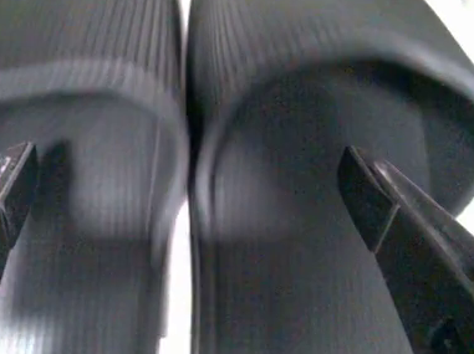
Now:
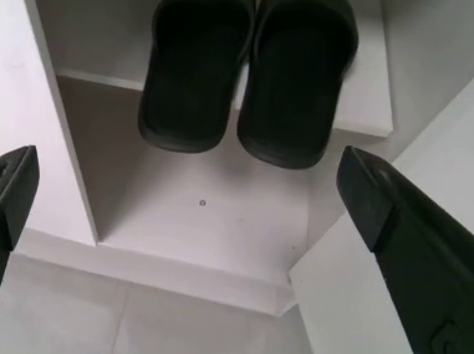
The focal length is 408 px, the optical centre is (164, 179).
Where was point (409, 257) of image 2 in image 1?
on the gripper
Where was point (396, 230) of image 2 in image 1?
on the gripper
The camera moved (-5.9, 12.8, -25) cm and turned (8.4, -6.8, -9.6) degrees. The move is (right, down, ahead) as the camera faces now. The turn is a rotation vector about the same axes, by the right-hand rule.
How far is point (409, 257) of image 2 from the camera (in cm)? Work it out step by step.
Same point in image 1: it moves with the camera, so can't triangulate
Depth ≈ 9.2 cm
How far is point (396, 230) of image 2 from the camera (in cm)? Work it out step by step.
Same point in image 1: it moves with the camera, so can't triangulate
Depth ≈ 9.7 cm
